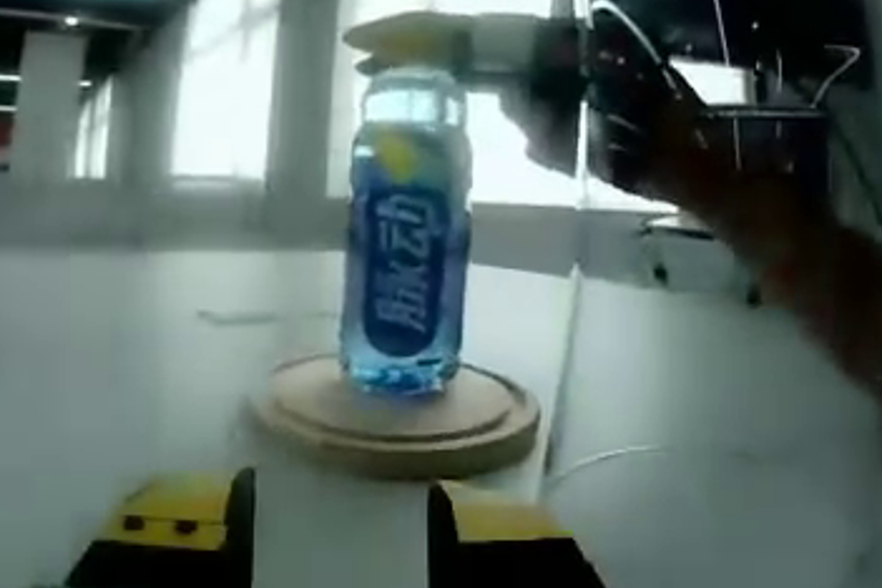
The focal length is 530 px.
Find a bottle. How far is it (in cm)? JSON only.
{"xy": [410, 149], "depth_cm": 27.6}
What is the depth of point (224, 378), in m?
0.39
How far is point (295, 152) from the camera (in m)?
2.61
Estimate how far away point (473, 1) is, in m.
1.74
